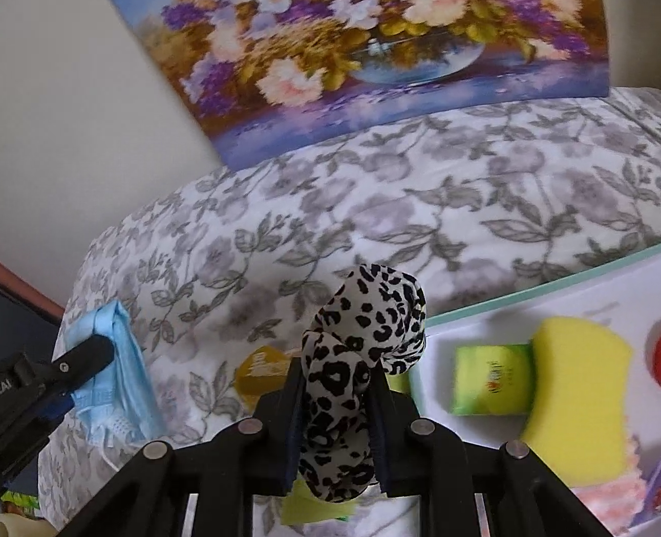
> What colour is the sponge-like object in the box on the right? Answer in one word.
Yellow
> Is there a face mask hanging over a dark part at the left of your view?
Yes, there is.
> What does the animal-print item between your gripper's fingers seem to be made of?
Soft fabric
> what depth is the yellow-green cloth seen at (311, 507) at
16.4 cm
